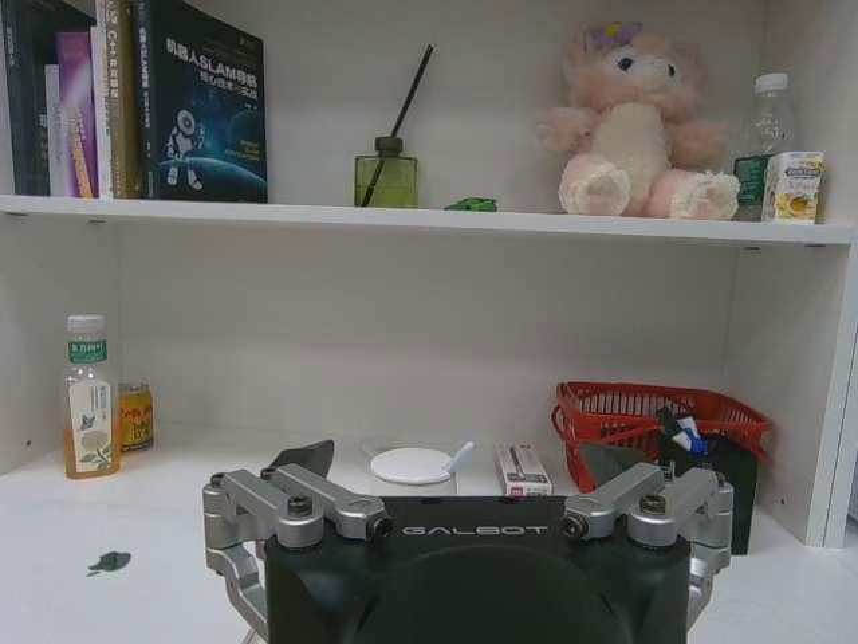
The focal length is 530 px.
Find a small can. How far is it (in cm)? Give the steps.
Position in the image: (136, 396)
Endpoints: (134, 382), (138, 449)
Size in pixels = sqrt((138 - 134)^2 + (449 - 382)^2) = 67 px
True size: about 9.6 cm
Distance from the camera = focal length * true size / size in pixels = 530 * 9.6 / 67 = 75.9 cm
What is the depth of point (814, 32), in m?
0.61
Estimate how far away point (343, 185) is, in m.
0.81
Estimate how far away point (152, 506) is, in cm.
57.3
